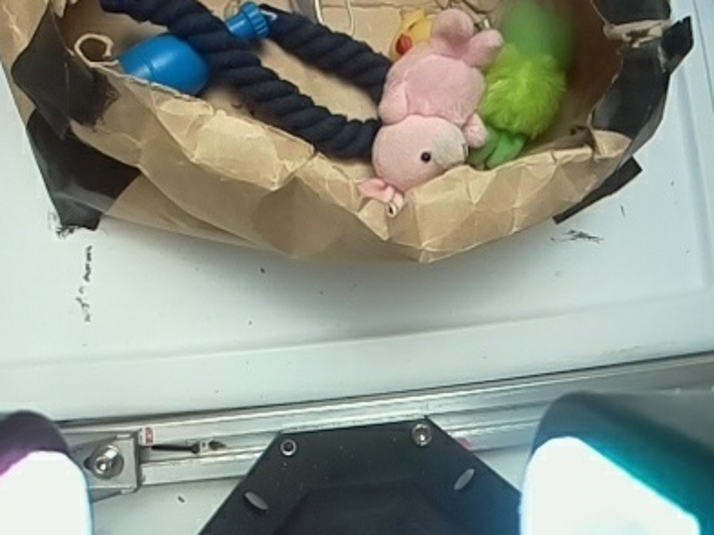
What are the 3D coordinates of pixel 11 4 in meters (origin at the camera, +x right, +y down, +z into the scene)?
(-0.108, -0.083, 0.171)

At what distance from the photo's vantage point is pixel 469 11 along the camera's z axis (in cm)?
31.2

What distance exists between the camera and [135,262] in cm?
28.9

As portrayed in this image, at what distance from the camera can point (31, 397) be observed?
11.01 inches

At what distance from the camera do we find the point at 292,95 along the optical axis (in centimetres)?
26.3

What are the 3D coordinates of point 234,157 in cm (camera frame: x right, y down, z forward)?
(-3.7, -3.4, 18.3)

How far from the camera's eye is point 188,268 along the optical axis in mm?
293

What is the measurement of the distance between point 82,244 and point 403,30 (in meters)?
0.20

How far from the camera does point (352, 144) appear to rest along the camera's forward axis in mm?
271

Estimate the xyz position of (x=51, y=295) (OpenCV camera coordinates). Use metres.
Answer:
(-0.150, 0.015, 0.283)

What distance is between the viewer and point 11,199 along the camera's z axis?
0.28 meters

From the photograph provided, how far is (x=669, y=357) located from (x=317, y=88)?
0.749 ft

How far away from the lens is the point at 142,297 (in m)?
0.29

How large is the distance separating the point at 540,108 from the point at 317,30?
108mm

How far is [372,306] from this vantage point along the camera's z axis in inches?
12.04
